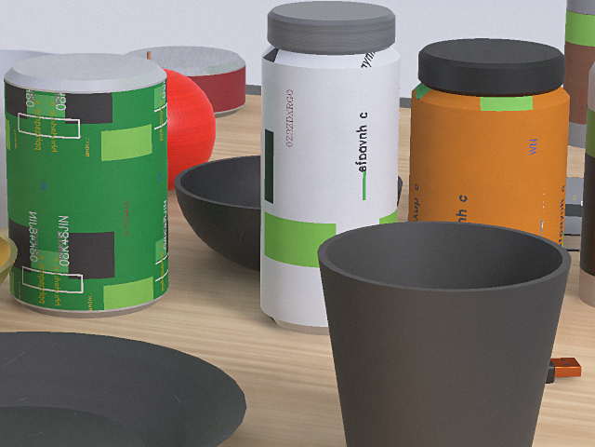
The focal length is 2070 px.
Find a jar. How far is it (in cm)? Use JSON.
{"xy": [490, 135], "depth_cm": 90.1}
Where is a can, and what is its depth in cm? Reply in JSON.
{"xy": [87, 183], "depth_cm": 92.0}
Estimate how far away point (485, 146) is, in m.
0.903
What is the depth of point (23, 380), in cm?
82.9
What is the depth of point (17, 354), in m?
0.839
